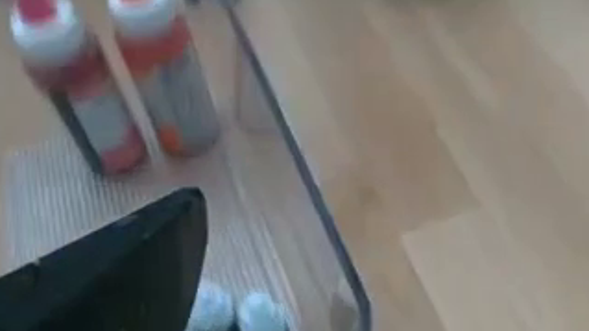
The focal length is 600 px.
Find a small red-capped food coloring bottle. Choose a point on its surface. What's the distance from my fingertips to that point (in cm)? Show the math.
Where the fingertips would meet: pixel (418, 236), depth ~ 10.9 cm
Small red-capped food coloring bottle: pixel (67, 65), depth ~ 26.6 cm
Forward = object depth - fingertip depth = 26.6 - 10.9 = 15.7 cm
Right of the fingertips ~ -14.1 cm
Down from the fingertips ~ -4.9 cm
Straight-line distance = sqrt(forward**2 + right**2 + down**2) = sqrt(15.7**2 + (-14.1)**2 + (-4.9)**2) = 21.7 cm
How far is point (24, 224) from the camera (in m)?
0.301
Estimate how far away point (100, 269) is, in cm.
7.8
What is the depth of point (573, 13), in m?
0.400
